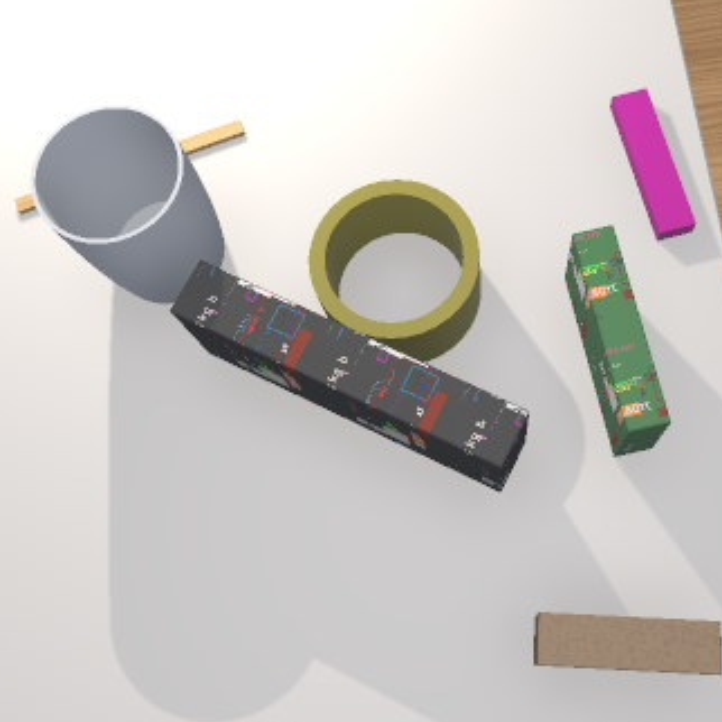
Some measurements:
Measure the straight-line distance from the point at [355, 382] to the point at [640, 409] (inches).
5.6 inches
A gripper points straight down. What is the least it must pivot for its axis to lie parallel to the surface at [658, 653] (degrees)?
90 degrees
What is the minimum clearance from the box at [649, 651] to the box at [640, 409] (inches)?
3.5 inches
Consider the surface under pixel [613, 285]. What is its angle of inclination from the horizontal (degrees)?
0 degrees
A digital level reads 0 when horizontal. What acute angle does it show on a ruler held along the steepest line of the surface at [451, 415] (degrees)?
0 degrees
